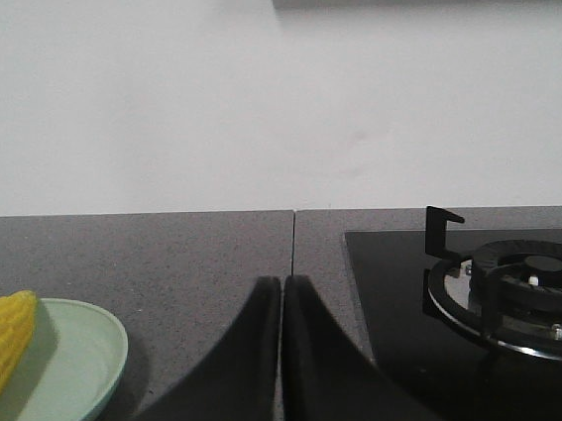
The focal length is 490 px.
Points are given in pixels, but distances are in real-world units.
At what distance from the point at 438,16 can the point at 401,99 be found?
0.356ft

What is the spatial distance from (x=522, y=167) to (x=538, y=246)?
24.5 centimetres

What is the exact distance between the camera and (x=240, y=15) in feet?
1.993

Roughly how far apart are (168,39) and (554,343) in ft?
1.739

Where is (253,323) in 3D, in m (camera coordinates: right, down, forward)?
(-0.005, 0.021, 0.093)

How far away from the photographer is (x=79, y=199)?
2.274ft

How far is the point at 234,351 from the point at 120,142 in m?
0.629

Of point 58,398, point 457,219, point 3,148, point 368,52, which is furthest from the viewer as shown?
point 3,148

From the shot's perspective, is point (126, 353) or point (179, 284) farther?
point (179, 284)

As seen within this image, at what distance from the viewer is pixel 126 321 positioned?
422 millimetres

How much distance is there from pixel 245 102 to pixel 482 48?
308 millimetres

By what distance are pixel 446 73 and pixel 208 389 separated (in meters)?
0.629

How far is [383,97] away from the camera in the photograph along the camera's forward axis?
0.636 metres

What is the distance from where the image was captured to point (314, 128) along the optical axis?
0.652 meters

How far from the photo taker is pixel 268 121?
0.650 metres

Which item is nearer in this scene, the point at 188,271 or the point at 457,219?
the point at 457,219

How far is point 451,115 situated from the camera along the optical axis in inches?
25.26

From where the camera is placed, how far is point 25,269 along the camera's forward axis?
0.533m

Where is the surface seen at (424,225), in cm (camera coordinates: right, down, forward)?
(18.0, 1.8, 61.7)

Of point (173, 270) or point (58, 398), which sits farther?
point (173, 270)

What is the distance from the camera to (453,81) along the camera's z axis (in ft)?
2.059

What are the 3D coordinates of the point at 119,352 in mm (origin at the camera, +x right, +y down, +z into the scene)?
(-108, 95, 337)

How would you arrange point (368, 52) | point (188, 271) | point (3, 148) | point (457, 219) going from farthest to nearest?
1. point (3, 148)
2. point (368, 52)
3. point (188, 271)
4. point (457, 219)
